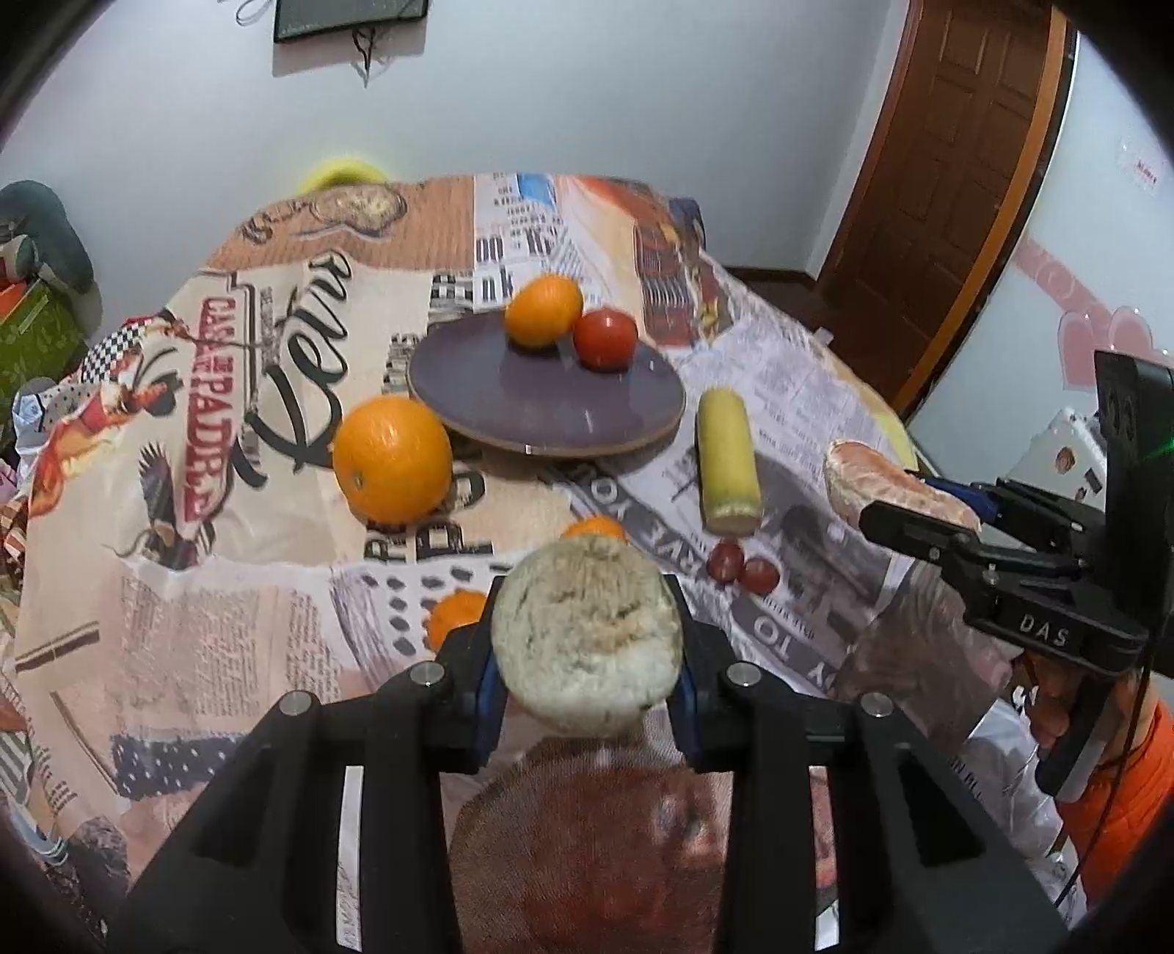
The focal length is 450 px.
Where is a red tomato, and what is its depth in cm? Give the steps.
Pixel: (605, 336)
Opposite edges: (572, 339), (637, 339)
Apparent size = 637 - 572 = 65 px
Physical size ≈ 4.8 cm
Depth = focal length × physical size / apparent size = 450 × 4.8 / 65 = 33.2 cm
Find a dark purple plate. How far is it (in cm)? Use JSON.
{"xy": [503, 395], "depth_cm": 29.9}
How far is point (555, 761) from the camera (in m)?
0.156
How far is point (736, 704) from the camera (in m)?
0.071
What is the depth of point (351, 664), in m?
0.172
